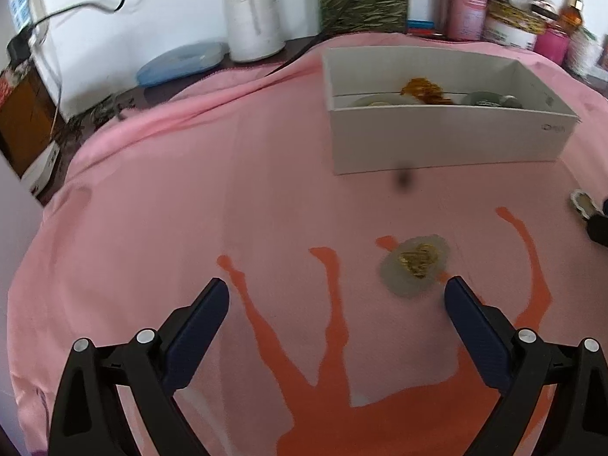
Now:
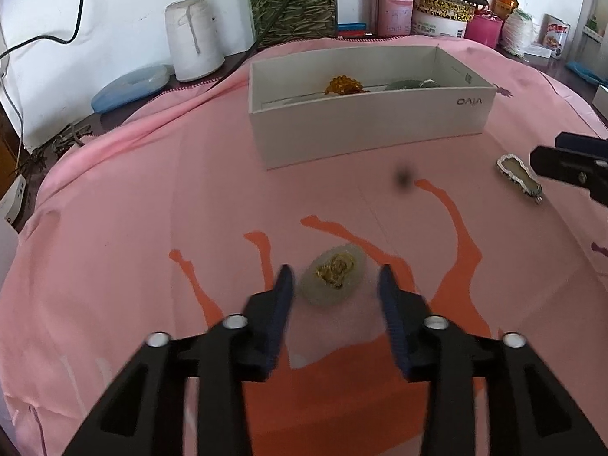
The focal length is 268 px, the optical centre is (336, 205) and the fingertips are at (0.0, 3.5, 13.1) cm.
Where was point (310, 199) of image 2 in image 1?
[386, 216]
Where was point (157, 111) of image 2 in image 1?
[211, 90]
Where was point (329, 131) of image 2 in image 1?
[415, 141]
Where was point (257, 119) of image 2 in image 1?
[337, 118]
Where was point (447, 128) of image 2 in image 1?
[527, 153]
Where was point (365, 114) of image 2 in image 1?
[450, 127]
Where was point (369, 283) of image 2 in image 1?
[445, 317]
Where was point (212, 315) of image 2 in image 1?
[265, 338]
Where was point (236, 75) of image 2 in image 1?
[302, 61]
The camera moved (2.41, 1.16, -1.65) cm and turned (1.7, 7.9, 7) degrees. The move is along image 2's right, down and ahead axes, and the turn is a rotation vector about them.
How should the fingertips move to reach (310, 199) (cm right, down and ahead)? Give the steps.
Match in image 1: (386, 216)
Lens distortion: small
Without the rotation = (386, 216) rotated by (-1.7, -7.9, -7) degrees = (350, 220)
Shift in x = 350 - 310 = 40 px
Pixels from centre = 350 - 336 = 14 px
Depth = (focal length * move right - pixels from centre * move ahead) / shift = (268 * 2.41 - 14 * (-1.65)) / 40 = (645.88 - (-23.1)) / 40 = 668.98 / 40 = 16.7 cm
Right of the camera = (x - centre x) * depth / focal length = (310 - 336) * 16.7 / 268 = -1.6 cm
Down from the camera = (y - centre y) * depth / focal length = (199 - 205) * 16.7 / 268 = -0.4 cm
From the fingertips = (right, down, depth) - fingertips = (-1.6, -0.4, 16.7) - (0.0, 3.5, 13.1) = (-1.6, -3.9, 3.6) cm
Would the fingertips close on that exact spot? no
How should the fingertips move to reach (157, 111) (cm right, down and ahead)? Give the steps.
Match in image 1: (211, 90)
Lens distortion: too large to triangulate
Estimated depth: about 21.9 cm
Right of the camera: about -18.5 cm
Down from the camera: about -9.7 cm
From the fingertips = (right, down, depth) - fingertips = (-18.5, -9.7, 21.9) - (0.0, 3.5, 13.1) = (-18.5, -13.2, 8.8) cm
Would the fingertips close on that exact spot? no
